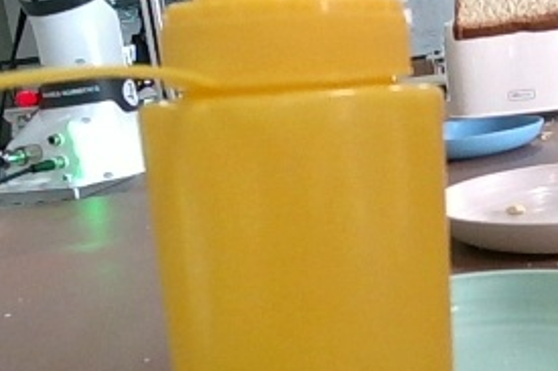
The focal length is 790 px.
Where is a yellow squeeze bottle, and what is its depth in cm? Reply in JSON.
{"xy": [297, 169], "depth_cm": 9.8}
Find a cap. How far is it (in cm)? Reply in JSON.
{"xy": [289, 21], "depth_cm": 9.8}
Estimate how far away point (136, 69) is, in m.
0.103
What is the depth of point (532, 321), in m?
0.354
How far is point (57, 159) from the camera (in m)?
1.009
